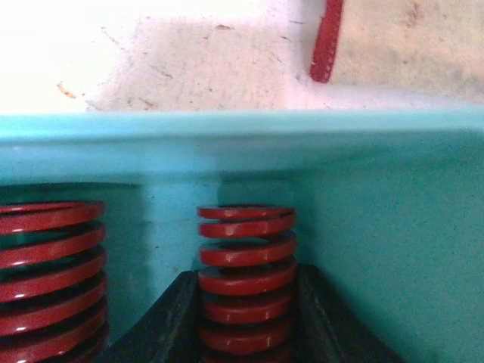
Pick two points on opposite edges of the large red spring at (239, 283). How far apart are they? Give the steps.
Physical size ~ 2.6 cm
Opposite edges: (200, 283), (293, 283)
Apparent size = 293 - 200 = 93 px
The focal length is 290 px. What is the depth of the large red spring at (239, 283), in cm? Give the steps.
Depth = focal length * physical size / apparent size = 290 * 2.6 / 93 = 8.1 cm
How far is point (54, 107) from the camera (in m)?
0.093
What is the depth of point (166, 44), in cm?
10.1
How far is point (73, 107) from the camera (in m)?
0.095
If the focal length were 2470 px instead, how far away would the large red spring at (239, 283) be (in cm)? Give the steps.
Depth = focal length * physical size / apparent size = 2470 * 2.6 / 93 = 69.1 cm
